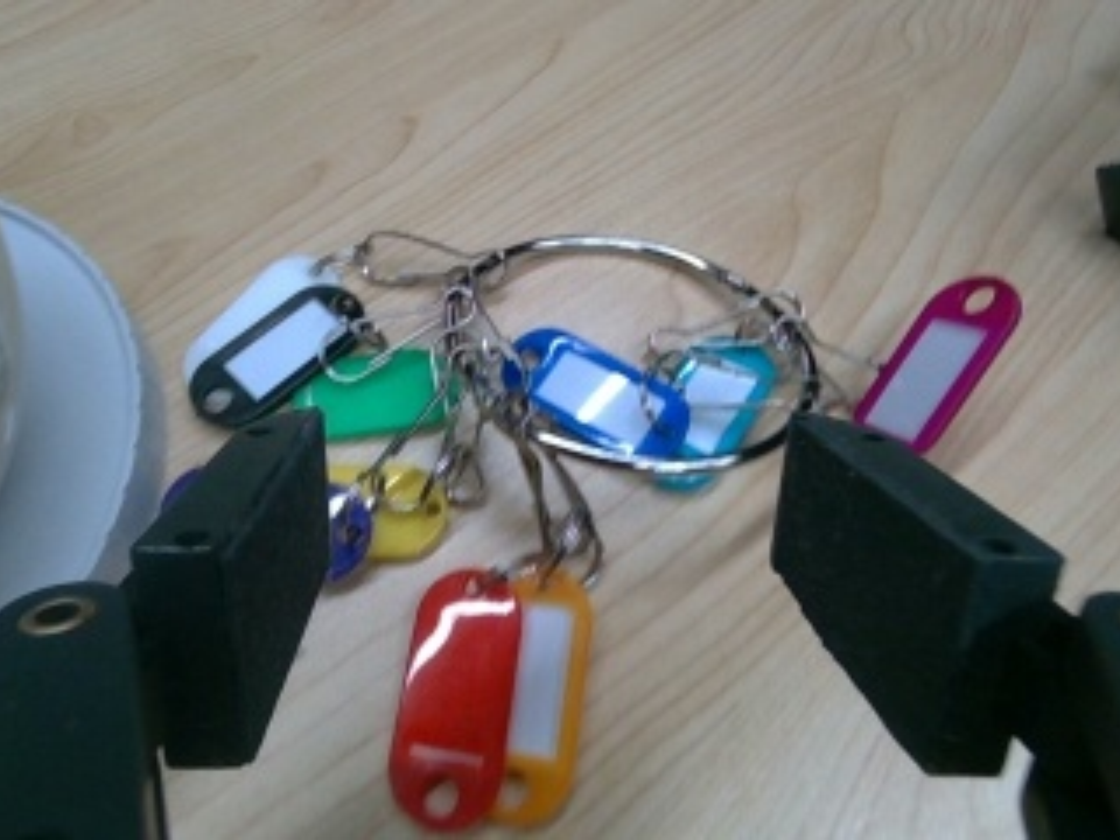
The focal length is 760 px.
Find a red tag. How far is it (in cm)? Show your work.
Location: (446, 761)
Endpoints: (403, 694), (508, 705)
Apparent size = √((508 - 403)² + (705 - 694)²) = 106 px
Real size ≈ 2.0 cm
Depth = focal length × real size / apparent size = 760 × 2.0 / 106 = 14.3 cm
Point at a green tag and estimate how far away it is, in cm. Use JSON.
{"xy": [372, 404], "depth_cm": 17.9}
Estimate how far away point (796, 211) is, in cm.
21.8
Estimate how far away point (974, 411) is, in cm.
18.6
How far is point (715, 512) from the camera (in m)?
0.170
